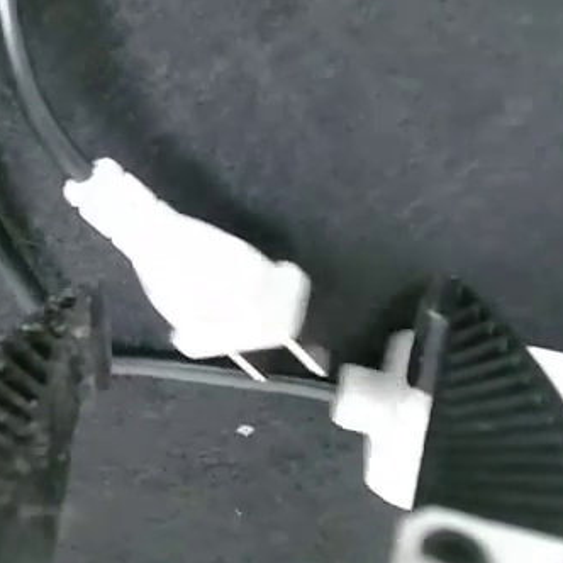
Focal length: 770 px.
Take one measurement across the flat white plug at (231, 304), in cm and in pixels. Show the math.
Actual span ≈ 4.9 cm
Edges: (85, 221), (316, 353)
Span in pixels = √((316 - 85)² + (353 - 221)²) = 266 px
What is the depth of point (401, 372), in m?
0.133
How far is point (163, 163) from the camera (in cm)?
12.6
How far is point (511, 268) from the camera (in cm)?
12.9
